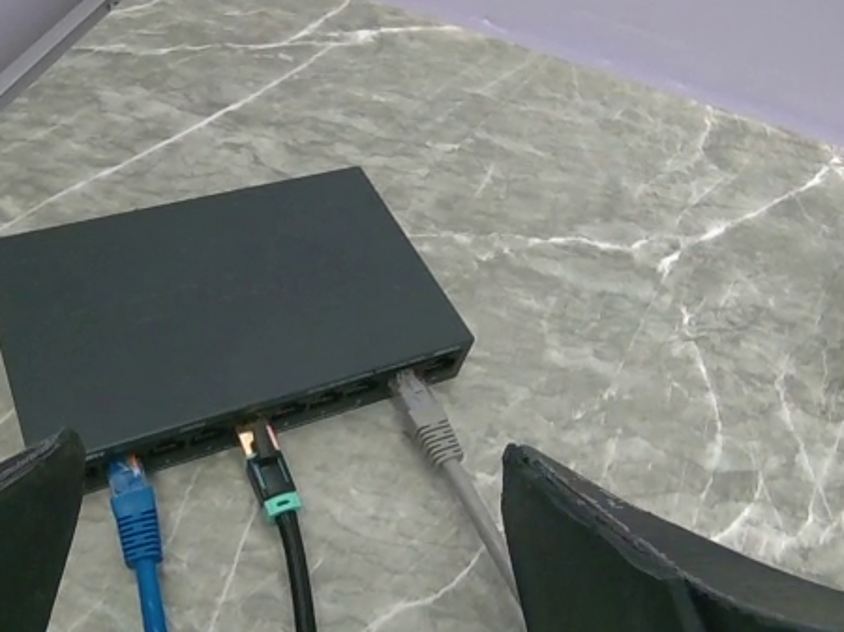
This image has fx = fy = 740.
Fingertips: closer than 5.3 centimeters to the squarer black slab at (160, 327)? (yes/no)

no

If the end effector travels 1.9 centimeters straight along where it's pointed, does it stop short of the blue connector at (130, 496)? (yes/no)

yes

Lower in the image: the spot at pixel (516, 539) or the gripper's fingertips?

the spot at pixel (516, 539)

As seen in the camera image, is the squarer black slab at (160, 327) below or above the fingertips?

above

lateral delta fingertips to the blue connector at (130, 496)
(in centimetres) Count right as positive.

-5.2

